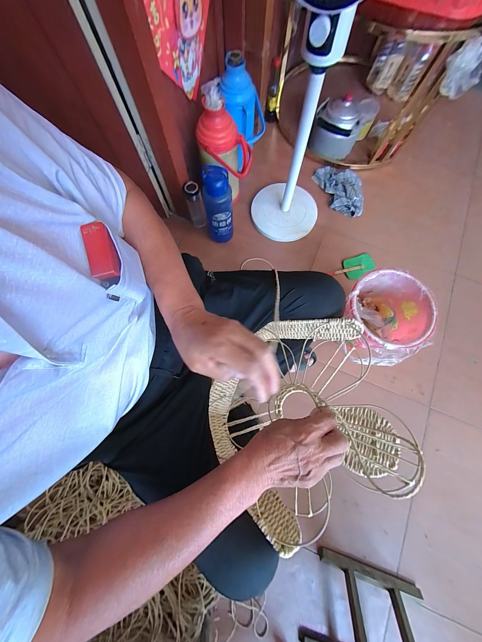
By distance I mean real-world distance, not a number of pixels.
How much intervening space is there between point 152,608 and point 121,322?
91.9cm

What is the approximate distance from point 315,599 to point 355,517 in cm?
26.7

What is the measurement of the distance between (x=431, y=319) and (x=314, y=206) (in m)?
0.643

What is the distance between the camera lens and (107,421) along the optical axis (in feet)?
0.970

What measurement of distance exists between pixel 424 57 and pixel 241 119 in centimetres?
99.1

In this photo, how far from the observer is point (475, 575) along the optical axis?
0.684 m

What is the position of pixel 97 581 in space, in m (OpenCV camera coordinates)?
(-0.148, 0.270, 0.221)

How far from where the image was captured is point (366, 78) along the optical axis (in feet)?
3.961

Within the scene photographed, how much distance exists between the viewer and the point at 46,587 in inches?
8.08

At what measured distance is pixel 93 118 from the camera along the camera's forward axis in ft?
1.968

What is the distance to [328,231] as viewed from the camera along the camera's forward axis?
968 millimetres

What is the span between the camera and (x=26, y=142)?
0.573 feet

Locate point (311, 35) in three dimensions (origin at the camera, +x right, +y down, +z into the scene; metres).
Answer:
(0.145, -0.584, 0.438)

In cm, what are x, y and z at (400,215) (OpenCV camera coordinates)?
(73.9, -48.9, 99.3)

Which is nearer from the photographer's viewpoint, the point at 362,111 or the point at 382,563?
the point at 382,563

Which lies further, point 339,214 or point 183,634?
point 339,214

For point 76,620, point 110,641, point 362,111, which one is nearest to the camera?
point 76,620

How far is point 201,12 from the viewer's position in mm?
630

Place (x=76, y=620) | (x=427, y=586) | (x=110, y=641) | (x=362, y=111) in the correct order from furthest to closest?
(x=362, y=111), (x=427, y=586), (x=110, y=641), (x=76, y=620)

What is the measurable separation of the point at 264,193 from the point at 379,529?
1334 mm

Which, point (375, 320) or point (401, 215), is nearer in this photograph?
point (375, 320)

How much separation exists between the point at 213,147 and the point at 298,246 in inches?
19.42

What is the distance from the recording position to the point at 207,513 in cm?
26.9
